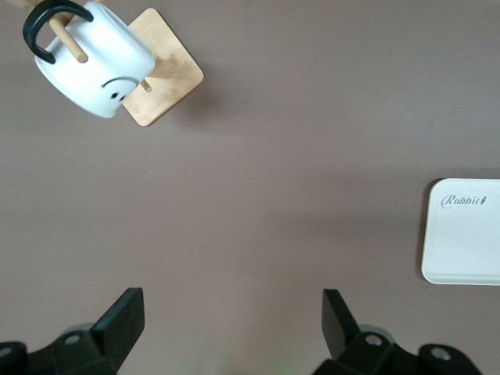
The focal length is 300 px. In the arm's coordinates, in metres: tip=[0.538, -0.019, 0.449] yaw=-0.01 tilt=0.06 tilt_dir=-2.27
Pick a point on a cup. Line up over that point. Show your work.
Cup: at (98, 85)
Where the gripper would land: (255, 191)
Gap right in the image ≈ -0.150 m
Gap up in the image ≈ 0.153 m
Image right, in the arm's axes = (cos(yaw), sin(yaw)) = (cos(-0.01), sin(-0.01)) = (1.000, -0.010)
Image up, in the arm's axes = (-sin(yaw), cos(yaw)) = (0.010, 1.000)
Move = gap right × image right + gap up × image up = -0.150 × (1.000, -0.010) + 0.153 × (0.010, 1.000) = (-0.148, 0.154) m
Target = tip + move = (0.538, -0.019) + (-0.148, 0.154) = (0.390, 0.135) m
Length of the move = √((-0.148)² + 0.154²) = 0.214 m
Lined up before the move (within 0.02 m)? 0.214 ≥ 0.02, so no
